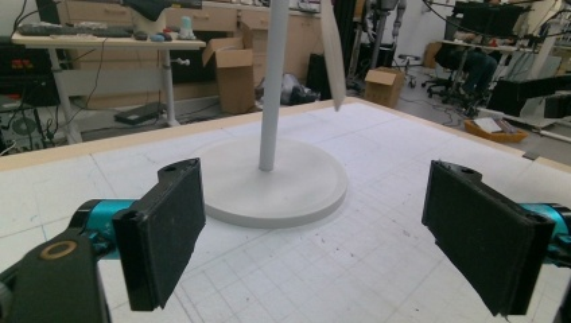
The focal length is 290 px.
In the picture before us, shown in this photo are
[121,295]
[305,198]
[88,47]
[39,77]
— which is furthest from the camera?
[39,77]

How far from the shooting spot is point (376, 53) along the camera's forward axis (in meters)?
3.63

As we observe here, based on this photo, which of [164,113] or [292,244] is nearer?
[292,244]

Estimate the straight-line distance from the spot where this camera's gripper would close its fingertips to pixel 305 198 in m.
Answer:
0.21

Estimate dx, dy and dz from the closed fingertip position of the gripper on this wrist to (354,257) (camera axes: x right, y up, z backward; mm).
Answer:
(54, -81, -153)

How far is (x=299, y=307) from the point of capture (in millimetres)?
217

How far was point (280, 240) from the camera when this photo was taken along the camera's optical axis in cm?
28.0

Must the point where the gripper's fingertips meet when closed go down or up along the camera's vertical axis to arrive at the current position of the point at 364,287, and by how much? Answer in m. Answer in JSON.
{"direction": "down", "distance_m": 0.096}

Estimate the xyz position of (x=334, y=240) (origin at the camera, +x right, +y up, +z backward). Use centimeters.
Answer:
(4.8, -7.7, -28.6)

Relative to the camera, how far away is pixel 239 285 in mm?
230

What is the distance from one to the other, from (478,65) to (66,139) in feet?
14.15

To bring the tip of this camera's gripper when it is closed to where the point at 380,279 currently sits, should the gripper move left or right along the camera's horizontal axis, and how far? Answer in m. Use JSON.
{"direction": "right", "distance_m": 0.071}

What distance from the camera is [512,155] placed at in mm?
525

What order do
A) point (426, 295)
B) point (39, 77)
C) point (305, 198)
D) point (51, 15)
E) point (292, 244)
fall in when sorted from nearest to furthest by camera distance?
1. point (426, 295)
2. point (292, 244)
3. point (305, 198)
4. point (51, 15)
5. point (39, 77)

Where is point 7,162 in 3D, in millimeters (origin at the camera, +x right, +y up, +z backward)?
(-343, -1, -358)

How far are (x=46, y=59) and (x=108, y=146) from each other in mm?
2374

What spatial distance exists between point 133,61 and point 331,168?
2264 mm

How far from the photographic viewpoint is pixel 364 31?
366.2cm

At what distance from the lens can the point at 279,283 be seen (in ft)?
0.77

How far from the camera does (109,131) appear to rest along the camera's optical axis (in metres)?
1.97

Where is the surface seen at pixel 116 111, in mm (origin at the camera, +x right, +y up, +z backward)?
(-1349, 402, -2316)

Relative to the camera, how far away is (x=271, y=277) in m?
0.24

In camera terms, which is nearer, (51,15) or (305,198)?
(305,198)

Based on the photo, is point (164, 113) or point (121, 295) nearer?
point (121, 295)

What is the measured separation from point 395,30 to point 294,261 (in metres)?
4.07

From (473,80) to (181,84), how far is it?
11.443 ft

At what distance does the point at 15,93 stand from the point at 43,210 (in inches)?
102.15
